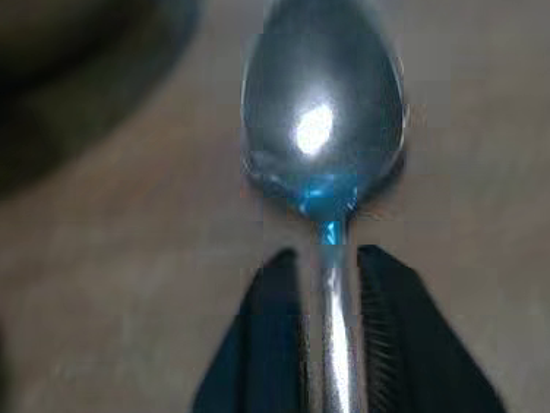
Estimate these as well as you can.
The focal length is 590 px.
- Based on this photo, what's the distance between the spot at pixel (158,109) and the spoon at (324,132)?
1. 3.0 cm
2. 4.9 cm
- 2.
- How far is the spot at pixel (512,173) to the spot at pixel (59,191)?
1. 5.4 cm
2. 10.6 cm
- 2.
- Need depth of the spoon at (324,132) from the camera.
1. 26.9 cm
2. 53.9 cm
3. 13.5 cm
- 3.
